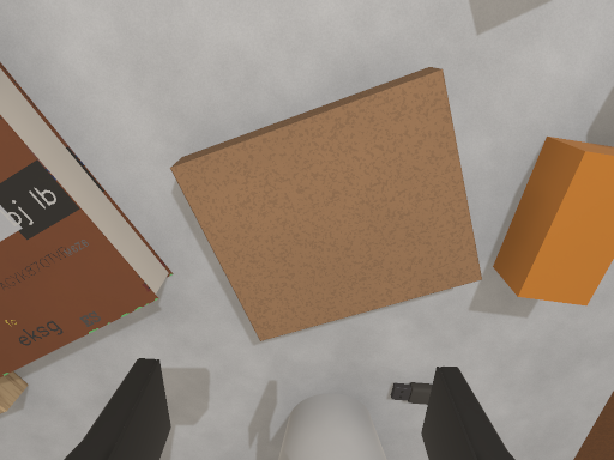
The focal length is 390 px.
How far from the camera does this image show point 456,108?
0.645 feet

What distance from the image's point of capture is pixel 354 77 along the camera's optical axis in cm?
19.0

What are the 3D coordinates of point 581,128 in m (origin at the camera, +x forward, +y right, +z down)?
(0.201, 0.141, -0.052)

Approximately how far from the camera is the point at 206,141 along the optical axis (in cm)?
20.4

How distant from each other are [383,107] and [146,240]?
0.500 feet

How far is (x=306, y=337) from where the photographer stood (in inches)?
10.26

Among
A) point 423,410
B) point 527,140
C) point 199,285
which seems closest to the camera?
point 527,140

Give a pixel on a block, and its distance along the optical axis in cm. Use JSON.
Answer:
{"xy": [563, 224], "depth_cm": 19.0}

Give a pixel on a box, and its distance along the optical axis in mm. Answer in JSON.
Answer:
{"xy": [338, 206], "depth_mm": 196}

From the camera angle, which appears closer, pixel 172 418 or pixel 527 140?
pixel 527 140

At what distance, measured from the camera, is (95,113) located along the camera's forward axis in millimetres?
198

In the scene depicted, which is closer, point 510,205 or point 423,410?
point 510,205

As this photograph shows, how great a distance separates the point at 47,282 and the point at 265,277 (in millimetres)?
118

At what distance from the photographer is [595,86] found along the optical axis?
192mm

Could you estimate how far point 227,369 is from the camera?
273mm

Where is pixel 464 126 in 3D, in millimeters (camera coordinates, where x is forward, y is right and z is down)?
(200, 81, -53)

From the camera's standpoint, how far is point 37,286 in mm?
212

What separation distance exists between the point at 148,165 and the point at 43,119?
0.054 meters

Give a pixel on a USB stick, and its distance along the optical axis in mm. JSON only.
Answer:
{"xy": [411, 392], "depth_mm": 272}

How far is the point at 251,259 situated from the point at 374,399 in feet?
0.508
